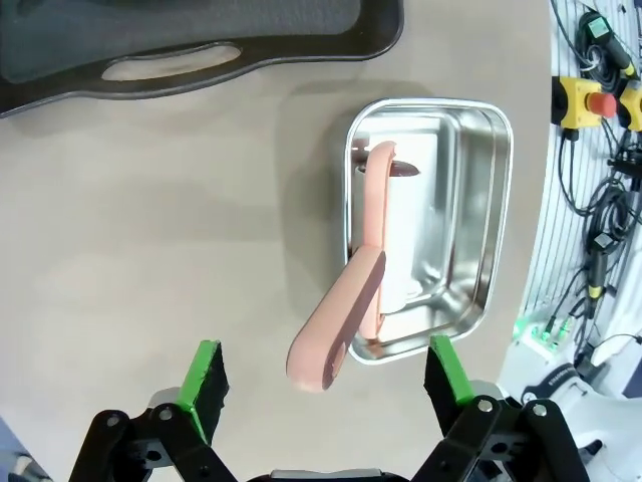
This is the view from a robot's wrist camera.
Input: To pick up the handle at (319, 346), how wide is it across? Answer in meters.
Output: About 0.021 meters, judging by the image.
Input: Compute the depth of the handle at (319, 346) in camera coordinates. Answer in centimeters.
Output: I'd estimate 13.9 centimeters.
